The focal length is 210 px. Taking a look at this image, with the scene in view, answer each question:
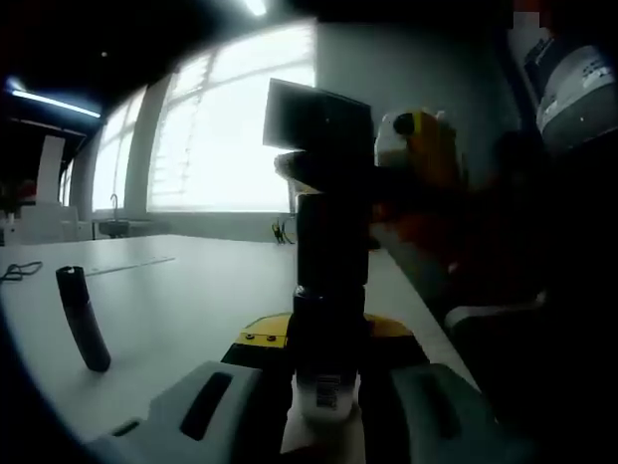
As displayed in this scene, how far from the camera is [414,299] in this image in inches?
11.09

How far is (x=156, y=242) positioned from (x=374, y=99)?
4.939 ft

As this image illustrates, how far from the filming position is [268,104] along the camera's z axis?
85.1 centimetres

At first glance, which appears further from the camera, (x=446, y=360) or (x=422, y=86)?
(x=422, y=86)

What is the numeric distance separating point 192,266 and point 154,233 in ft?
4.723

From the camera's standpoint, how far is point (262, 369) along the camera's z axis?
6.4 cm

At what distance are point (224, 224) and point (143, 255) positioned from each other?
97.0 centimetres

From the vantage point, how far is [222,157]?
4.755ft

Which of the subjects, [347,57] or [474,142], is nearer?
[474,142]

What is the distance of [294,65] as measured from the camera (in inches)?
50.82

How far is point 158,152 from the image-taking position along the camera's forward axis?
1664mm

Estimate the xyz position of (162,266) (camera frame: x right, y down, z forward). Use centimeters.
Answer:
(-36.2, 8.7, 42.7)

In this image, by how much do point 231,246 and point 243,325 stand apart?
0.659 meters

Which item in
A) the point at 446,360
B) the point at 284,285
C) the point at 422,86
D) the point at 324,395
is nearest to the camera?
the point at 324,395

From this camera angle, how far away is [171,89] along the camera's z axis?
1.649 metres

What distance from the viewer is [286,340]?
0.275 feet

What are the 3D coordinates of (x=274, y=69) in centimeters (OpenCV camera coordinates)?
(-30.0, -131.7, 133.1)

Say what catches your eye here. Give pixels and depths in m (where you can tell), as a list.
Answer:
- white table (180, 294): 0.282 m
- monitor (315, 118): 0.966 m
- dark cosmetic bottle (328, 323): 0.087 m
- dark tube (84, 320)
